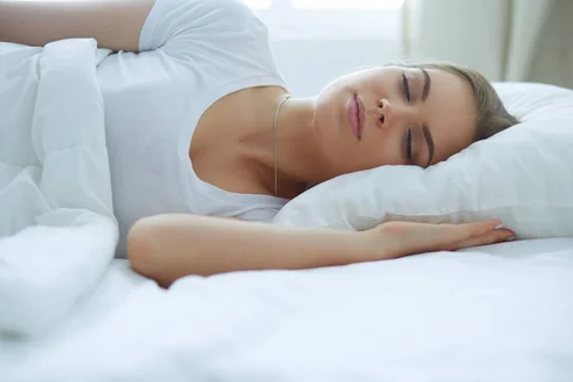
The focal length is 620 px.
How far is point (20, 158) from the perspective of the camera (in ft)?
3.35

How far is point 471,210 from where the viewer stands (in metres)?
0.96

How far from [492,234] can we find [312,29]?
1.35 meters

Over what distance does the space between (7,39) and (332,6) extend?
3.92 feet

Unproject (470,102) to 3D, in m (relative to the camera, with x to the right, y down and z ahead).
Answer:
(0.35, -0.17, 1.17)

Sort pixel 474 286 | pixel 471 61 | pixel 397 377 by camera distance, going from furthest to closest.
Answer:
pixel 471 61
pixel 474 286
pixel 397 377

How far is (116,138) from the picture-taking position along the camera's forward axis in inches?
43.9

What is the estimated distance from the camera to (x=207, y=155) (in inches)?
46.8

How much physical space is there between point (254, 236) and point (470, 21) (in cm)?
123

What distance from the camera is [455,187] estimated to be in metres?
0.97

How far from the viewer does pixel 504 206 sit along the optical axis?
949 mm

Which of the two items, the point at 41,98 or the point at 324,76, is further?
the point at 324,76

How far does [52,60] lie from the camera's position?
109 cm

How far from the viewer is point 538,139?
3.26ft

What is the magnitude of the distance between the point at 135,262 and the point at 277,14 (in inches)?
59.1

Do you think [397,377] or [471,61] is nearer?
[397,377]

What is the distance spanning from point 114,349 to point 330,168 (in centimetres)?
74

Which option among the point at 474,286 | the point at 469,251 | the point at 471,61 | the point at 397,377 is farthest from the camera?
the point at 471,61

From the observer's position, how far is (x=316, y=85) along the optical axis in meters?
2.02

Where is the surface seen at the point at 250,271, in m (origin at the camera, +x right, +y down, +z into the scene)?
(-0.04, 0.10, 0.77)

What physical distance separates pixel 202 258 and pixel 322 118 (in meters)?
0.45

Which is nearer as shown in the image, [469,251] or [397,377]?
[397,377]

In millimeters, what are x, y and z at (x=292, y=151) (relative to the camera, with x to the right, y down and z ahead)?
(13, -80, 1251)
